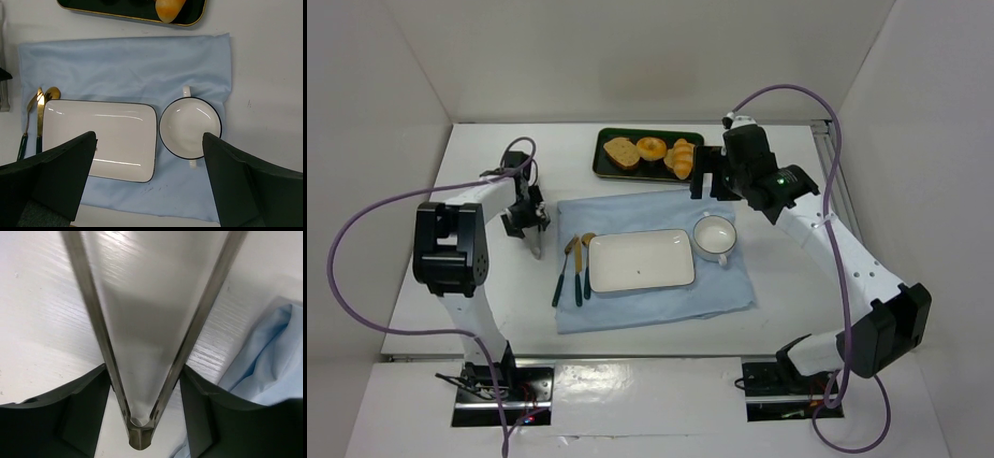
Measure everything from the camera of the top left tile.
the white cup at (x=190, y=126) L-R distance from jaws ... right: 7.1 cm
the white plate at (x=101, y=139) fingertip range ... 26.7 cm
the white cup at (x=190, y=126) depth along approach from the gripper tips ... 12.4 cm
